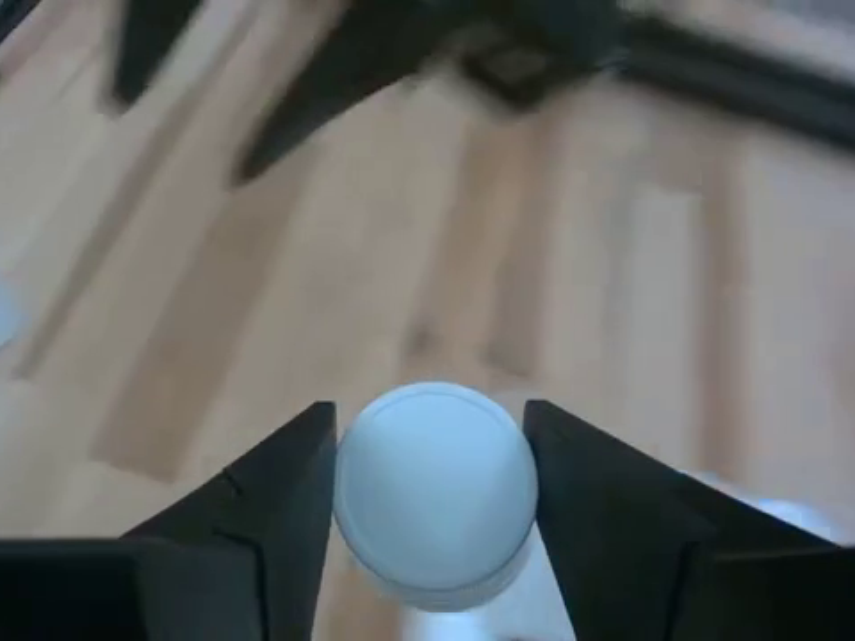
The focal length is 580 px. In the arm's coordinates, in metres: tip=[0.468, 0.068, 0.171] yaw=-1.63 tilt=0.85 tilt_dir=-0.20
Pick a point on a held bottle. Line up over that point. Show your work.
Held bottle: pixel (433, 485)
Spot straight below the gripper: (430, 423)
Error right in the picture ≈ -0.002 m
Error up in the picture ≈ -0.013 m
Picture right, in the arm's axes = (cos(yaw), sin(yaw)) = (cos(-1.63), sin(-1.63)) = (-0.059, -0.998)
Picture up, in the arm's axes = (-sin(yaw), cos(yaw)) = (0.998, -0.059)
Move = error right × picture right + error up × picture up = -0.002 × (-0.059, -0.998) + (-0.013) × (0.998, -0.059) = (-0.013, 0.003) m
Target = tip + move = (0.468, 0.068) + (-0.013, 0.003) = (0.455, 0.071) m
Length of the move = √((-0.013)² + 0.003²) = 0.013 m
Lined up to begin with (within 0.02 m)? 0.013 < 0.02, so yes
